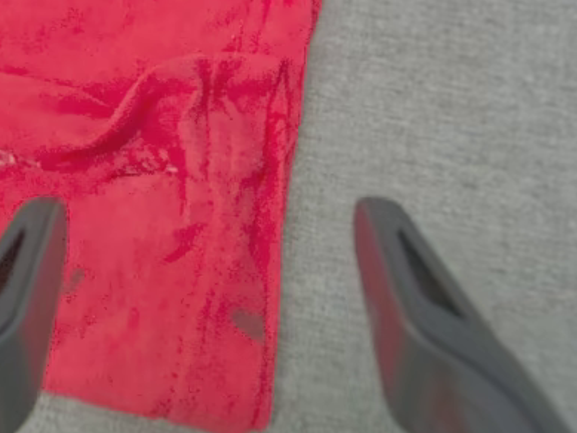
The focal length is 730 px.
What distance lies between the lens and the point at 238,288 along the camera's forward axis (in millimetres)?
162

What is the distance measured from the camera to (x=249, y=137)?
172 mm

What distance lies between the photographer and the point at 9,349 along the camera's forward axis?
0.261ft

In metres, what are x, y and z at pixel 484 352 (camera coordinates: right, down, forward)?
(0.021, 0.015, 0.083)

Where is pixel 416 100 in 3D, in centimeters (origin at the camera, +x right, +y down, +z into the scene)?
(3.2, -3.0, 18.7)

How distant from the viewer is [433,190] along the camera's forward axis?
180 mm

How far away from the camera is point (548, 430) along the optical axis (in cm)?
7.5

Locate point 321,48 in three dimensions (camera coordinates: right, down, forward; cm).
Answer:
(0.8, -4.4, 18.9)

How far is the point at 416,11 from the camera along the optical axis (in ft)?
0.646

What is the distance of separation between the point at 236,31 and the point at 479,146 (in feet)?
0.221

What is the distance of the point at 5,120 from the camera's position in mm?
167

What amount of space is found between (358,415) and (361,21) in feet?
0.328

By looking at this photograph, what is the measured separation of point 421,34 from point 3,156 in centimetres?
11.2

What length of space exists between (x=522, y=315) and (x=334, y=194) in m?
0.050

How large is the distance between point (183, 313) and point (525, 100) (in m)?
0.103

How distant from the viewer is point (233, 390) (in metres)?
0.157

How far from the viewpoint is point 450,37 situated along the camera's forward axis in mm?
195
